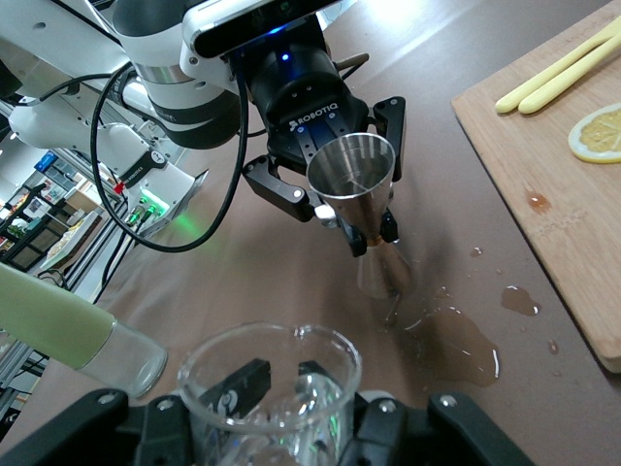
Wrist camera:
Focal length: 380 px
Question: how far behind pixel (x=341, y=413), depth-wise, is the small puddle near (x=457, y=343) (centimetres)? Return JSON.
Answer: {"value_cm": 14.2}

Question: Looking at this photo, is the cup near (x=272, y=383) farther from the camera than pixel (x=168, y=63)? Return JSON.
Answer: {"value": false}

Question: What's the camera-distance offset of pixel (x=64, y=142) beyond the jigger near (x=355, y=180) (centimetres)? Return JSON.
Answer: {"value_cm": 52.7}

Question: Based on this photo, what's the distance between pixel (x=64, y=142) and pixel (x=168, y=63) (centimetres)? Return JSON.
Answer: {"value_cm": 61.9}

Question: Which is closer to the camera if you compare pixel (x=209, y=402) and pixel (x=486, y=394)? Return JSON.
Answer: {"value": "pixel (x=209, y=402)"}

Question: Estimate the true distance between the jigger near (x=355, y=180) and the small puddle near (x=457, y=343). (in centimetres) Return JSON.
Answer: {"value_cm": 13.0}

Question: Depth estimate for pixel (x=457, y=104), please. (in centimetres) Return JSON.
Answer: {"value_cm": 41.4}

